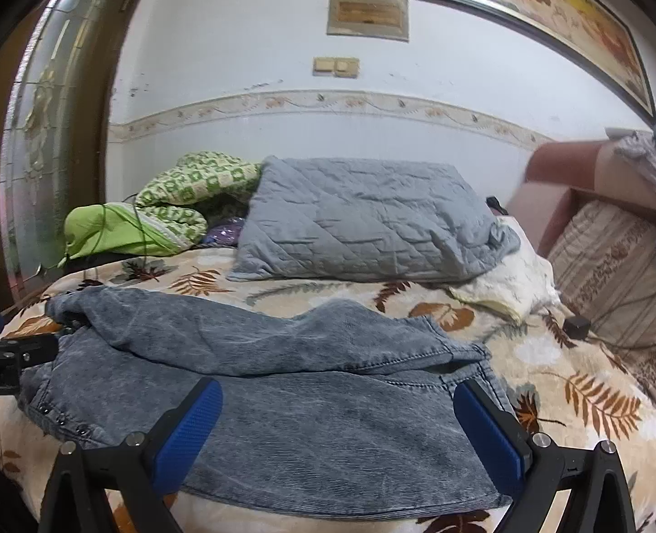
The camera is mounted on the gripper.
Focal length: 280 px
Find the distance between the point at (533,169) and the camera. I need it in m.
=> 0.884 metres.
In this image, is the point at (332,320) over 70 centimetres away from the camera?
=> No.
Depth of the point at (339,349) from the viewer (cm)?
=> 28.6 centimetres.
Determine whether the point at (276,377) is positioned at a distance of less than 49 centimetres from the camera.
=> Yes.
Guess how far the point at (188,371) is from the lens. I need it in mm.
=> 267 millimetres.
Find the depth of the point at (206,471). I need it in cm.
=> 15.1 centimetres.
